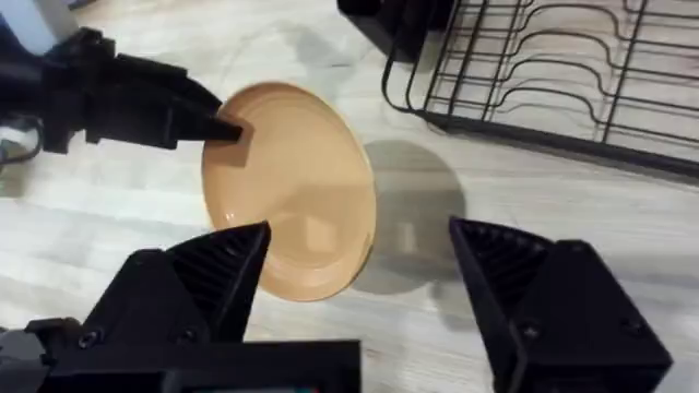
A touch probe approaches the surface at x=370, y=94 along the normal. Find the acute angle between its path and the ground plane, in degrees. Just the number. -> 90
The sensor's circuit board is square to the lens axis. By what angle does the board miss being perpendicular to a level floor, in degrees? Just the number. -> 63
